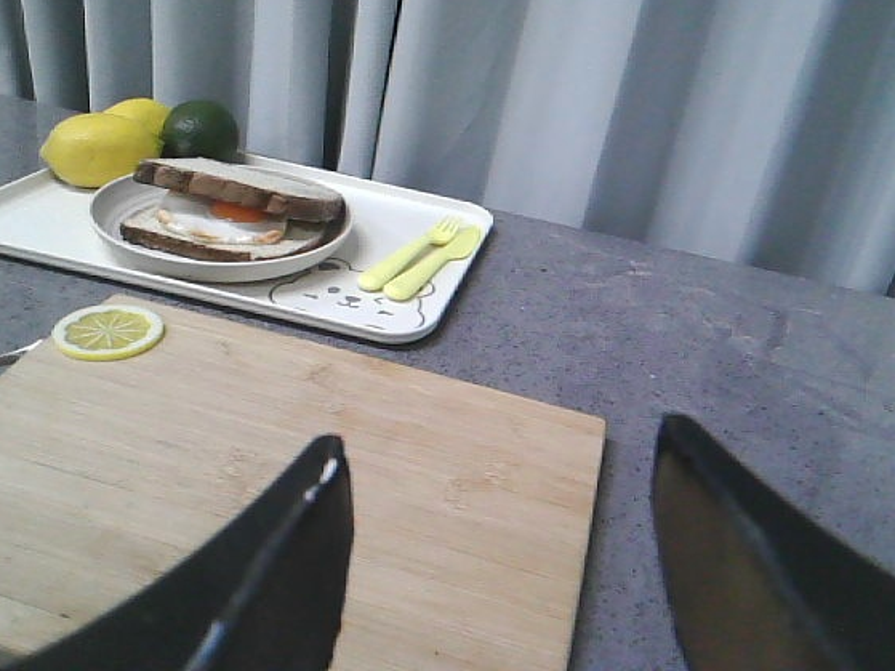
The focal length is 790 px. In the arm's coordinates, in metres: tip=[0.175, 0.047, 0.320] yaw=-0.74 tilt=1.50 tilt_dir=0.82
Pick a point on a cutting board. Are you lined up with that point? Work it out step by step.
Cutting board: pixel (122, 462)
Where the gripper would land if lowered vertically: below the picture
Error right in the picture ≈ -0.163 m
Error up in the picture ≈ 0.216 m
Picture right, in the arm's axes = (cos(yaw), sin(yaw)) = (cos(-0.74), sin(-0.74)) = (0.738, -0.674)
Picture up, in the arm's axes = (-sin(yaw), cos(yaw)) = (0.674, 0.738)
Move = error right × picture right + error up × picture up = -0.163 × (0.738, -0.674) + 0.216 × (0.674, 0.738) = (0.025, 0.269) m
Target = tip + move = (0.175, 0.047) + (0.025, 0.269) = (0.200, 0.316) m
Length of the move = √(0.025² + 0.269²) = 0.270 m
Lined up (within 0.02 m)? 0.270 ≥ 0.02, so no
